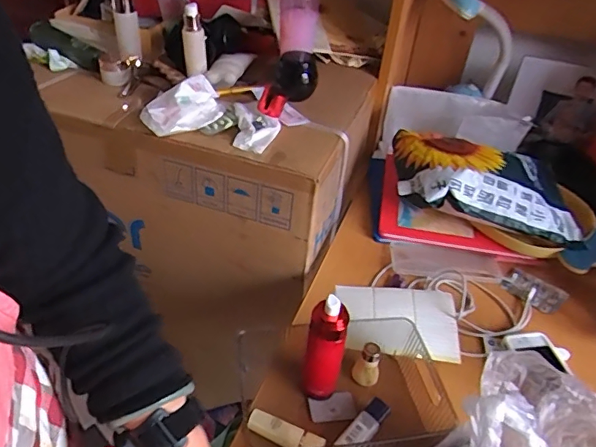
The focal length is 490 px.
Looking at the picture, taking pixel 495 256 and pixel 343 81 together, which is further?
pixel 343 81

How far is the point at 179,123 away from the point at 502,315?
1.793 feet

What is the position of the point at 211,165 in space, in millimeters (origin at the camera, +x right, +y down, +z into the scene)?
(-129, -86, 713)

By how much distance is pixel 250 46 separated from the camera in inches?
37.63

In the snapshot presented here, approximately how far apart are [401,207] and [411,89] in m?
0.260

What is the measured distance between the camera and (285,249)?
0.761 metres

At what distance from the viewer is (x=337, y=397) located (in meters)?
0.605

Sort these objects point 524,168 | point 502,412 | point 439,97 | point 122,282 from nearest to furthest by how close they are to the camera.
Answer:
point 502,412
point 122,282
point 524,168
point 439,97

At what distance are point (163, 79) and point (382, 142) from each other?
0.472m

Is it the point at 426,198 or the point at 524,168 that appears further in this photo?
the point at 524,168

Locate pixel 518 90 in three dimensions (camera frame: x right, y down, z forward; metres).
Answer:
(0.460, -0.279, 1.062)

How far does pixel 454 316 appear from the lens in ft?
2.330

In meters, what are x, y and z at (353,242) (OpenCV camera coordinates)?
(0.091, 0.031, 0.816)

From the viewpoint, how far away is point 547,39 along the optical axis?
0.981 metres

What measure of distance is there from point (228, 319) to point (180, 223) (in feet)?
0.627

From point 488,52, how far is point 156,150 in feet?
2.242

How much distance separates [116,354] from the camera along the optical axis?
0.367 meters

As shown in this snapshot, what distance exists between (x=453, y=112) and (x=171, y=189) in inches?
21.69

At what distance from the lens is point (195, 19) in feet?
2.499

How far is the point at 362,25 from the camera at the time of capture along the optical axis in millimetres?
994

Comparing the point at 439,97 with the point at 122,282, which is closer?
the point at 122,282

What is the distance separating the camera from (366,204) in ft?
3.560

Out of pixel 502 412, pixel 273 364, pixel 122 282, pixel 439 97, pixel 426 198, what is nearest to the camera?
pixel 502 412
